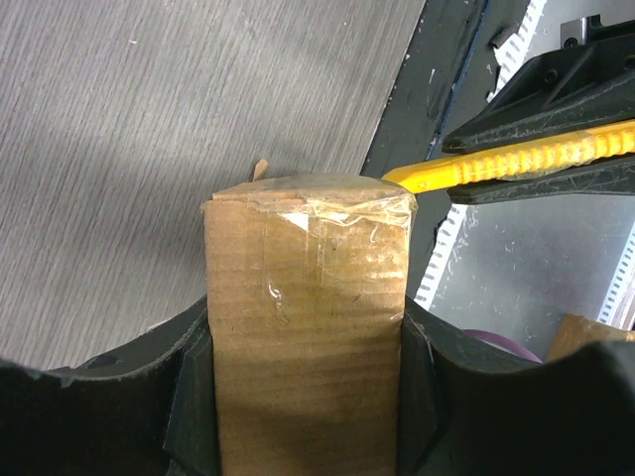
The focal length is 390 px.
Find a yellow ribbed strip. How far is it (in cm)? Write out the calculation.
Position in the image: (578, 148)
Opposite edges: (508, 146), (514, 175)
Span in the image = sqrt((514 - 508)^2 + (175 - 146)^2) = 30 px
Actual span: about 1.1 cm
Depth = focal length * actual span / span in the image = 390 * 1.1 / 30 = 14.3 cm
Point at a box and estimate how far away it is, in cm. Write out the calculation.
Position in the image: (308, 250)
Opposite edges: (210, 325), (399, 325)
Span in the image = 399 - 210 = 189 px
Actual span: about 4.7 cm
Depth = focal length * actual span / span in the image = 390 * 4.7 / 189 = 9.7 cm
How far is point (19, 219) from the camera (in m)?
0.207
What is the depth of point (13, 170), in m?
0.202
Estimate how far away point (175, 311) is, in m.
0.256
